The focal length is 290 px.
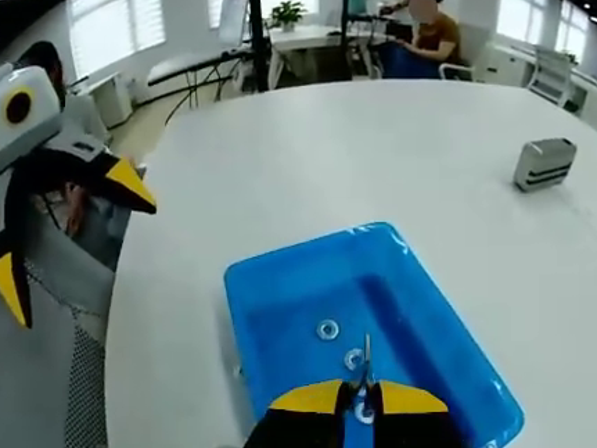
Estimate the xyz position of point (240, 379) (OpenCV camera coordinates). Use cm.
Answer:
(-4.5, 10.6, 18.2)

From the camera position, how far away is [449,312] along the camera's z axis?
0.144 m

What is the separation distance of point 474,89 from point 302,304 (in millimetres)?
788

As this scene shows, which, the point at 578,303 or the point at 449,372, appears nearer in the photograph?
the point at 449,372

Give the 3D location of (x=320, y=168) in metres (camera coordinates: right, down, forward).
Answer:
(0.027, -0.070, 0.365)

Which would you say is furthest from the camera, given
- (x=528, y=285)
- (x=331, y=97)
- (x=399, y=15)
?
(x=399, y=15)

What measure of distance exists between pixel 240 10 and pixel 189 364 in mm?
724

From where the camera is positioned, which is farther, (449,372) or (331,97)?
(331,97)

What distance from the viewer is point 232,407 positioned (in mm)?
167

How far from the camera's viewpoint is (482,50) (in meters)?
1.418

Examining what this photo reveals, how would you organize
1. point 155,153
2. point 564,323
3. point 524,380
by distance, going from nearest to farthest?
point 524,380 → point 564,323 → point 155,153

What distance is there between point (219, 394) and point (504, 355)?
0.687 feet

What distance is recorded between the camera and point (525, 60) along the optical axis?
5.754 ft

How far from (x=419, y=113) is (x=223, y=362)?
521 millimetres

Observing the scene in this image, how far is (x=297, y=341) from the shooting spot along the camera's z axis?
196mm

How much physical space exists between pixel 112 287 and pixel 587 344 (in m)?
0.462

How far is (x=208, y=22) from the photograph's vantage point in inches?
115.68

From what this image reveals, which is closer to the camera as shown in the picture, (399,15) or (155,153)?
(155,153)

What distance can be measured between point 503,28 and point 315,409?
508.3 centimetres

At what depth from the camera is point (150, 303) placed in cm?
23.7

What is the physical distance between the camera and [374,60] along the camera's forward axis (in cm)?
186.2

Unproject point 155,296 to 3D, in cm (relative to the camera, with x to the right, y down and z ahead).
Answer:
(-13.4, 6.3, 24.3)

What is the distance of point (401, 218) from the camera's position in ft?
0.929
